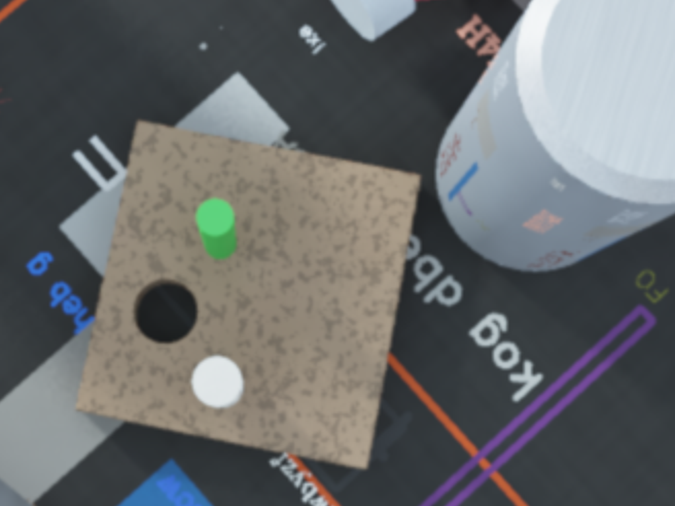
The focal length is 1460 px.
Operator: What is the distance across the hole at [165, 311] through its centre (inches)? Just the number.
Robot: 0.7
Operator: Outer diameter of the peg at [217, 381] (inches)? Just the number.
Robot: 0.4
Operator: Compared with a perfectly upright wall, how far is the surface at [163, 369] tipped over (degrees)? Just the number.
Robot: 90
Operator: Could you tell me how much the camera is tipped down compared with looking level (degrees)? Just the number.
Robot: 83
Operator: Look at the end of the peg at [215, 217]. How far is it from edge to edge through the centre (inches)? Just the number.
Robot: 0.3
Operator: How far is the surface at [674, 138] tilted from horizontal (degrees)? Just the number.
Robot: 0
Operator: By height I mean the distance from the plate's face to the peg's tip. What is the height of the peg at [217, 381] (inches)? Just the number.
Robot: 2.0
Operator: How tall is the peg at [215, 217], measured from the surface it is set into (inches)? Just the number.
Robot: 2.0
